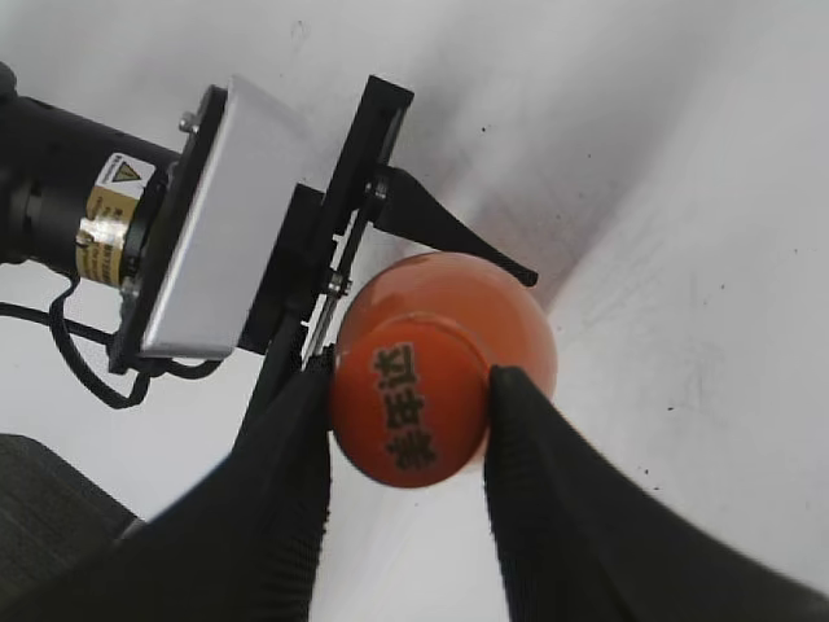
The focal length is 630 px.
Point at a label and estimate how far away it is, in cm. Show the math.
Pixel: (124, 175)
Edge pixels: (92, 278), (129, 157)
Size in pixels = sqrt((129 - 92)^2 + (278 - 157)^2) = 127 px
Physical size: about 4.5 cm
Distance from the camera = focal length * physical size / size in pixels = 630 * 4.5 / 127 = 22.3 cm
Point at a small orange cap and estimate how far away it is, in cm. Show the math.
Pixel: (409, 381)
Edge pixels: (409, 315), (409, 486)
Size in pixels = 486 - 315 = 171 px
Physical size: about 3.0 cm
Distance from the camera = focal length * physical size / size in pixels = 630 * 3.0 / 171 = 11.1 cm
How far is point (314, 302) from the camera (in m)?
0.227
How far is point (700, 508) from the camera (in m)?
0.333
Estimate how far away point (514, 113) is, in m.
0.344
